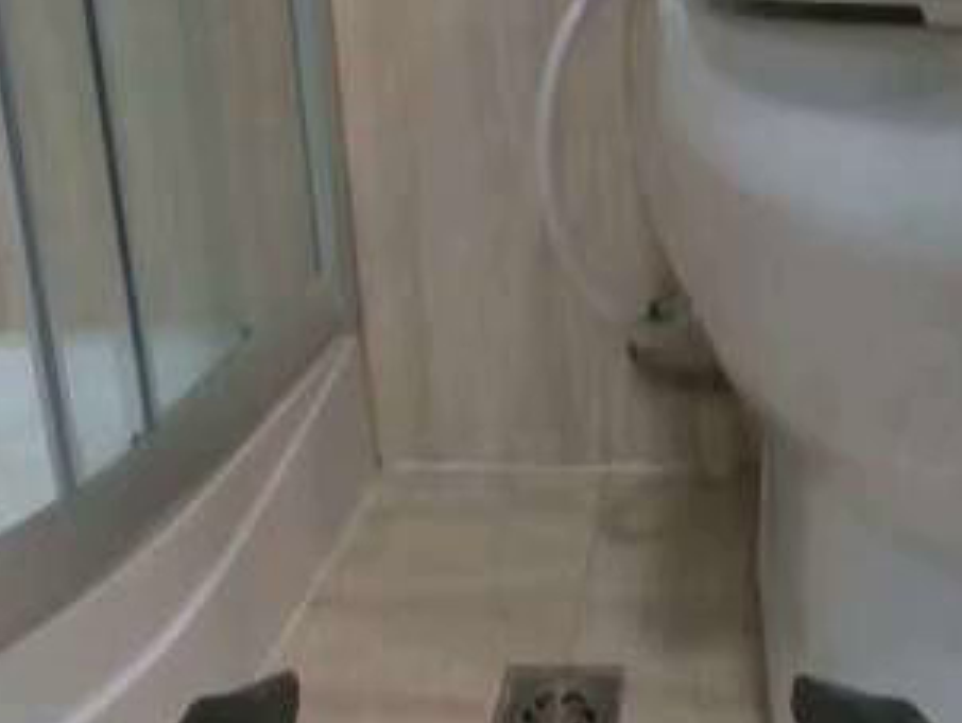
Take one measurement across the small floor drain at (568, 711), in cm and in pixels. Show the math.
Physical size ≈ 10.2 cm
Opposite edges: (495, 711), (619, 711)
Size in pixels = 619 − 495 = 124 px
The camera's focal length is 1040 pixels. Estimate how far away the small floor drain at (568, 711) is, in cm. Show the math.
Depth = focal length × physical size / size in pixels = 1040 × 10.2 / 124 = 85.5 cm
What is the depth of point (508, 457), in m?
1.188
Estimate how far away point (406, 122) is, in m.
1.110
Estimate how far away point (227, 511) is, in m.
0.871
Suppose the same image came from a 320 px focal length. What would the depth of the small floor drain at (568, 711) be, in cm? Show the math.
Depth = focal length × physical size / size in pixels = 320 × 10.2 / 124 = 26.3 cm
